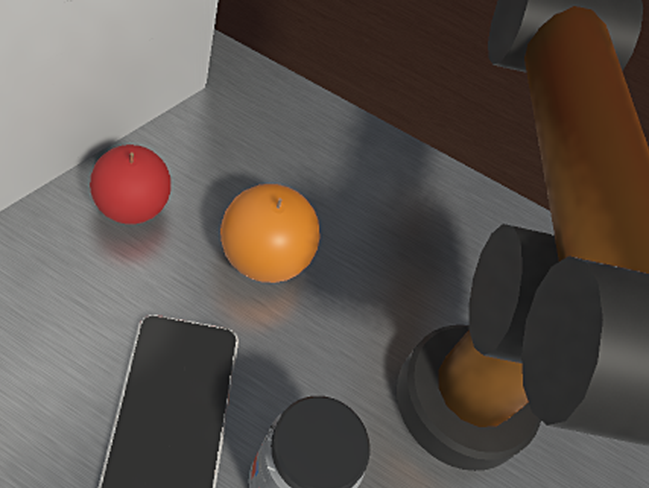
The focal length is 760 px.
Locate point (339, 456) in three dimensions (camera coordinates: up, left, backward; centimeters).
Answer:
(-12.7, -0.9, -46.5)

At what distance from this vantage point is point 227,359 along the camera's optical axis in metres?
0.57

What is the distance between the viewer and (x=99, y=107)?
0.61 m

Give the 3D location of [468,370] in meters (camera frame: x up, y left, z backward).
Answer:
(-0.085, -0.097, -0.528)

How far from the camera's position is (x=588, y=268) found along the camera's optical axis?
1.163ft

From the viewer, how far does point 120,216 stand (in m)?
0.59

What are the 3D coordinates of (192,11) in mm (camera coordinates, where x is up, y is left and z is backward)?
(195, 111, -620)

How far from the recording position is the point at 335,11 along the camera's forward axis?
2.03 m

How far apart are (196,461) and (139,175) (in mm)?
218

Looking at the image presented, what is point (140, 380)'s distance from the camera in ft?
1.81

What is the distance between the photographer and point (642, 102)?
6.893 feet

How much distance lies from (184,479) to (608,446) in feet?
1.09

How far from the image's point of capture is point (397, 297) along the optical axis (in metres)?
0.65

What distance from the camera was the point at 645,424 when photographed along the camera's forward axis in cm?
34.7

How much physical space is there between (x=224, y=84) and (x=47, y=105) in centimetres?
21.5
